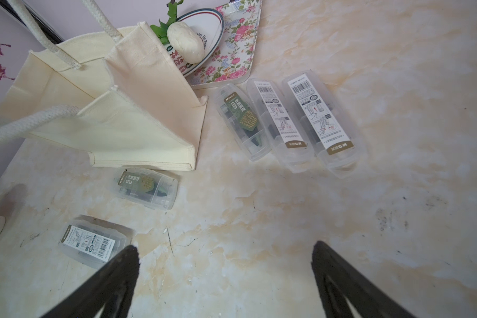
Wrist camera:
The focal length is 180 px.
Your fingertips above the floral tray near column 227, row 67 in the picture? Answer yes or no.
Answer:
No.
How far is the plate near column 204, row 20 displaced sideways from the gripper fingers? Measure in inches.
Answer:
Left 1.9 in.
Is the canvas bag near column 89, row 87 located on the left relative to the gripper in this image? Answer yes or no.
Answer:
Yes.
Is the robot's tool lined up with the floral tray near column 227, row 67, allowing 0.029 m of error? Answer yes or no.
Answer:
No.
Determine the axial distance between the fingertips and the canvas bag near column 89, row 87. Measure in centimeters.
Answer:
26.6 cm.
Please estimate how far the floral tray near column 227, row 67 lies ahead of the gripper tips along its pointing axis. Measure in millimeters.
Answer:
288 mm.
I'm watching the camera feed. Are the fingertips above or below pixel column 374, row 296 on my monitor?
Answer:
Above.
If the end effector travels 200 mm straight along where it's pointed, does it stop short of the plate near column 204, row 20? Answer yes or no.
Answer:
Yes.
